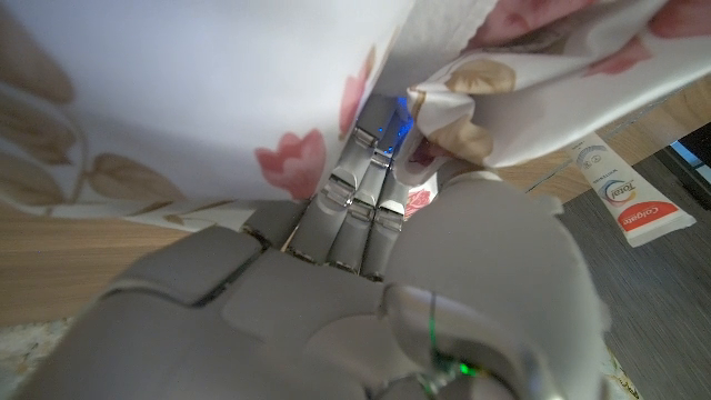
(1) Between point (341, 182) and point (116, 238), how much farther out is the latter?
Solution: Around 7.1 cm
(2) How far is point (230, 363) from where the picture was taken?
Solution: Around 4.7 cm
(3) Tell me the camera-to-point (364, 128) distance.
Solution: Around 11.4 cm
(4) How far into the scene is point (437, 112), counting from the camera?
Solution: Around 7.4 cm
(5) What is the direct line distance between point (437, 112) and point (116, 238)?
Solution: Around 22.8 cm
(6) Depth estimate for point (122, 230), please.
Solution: Around 17.2 cm
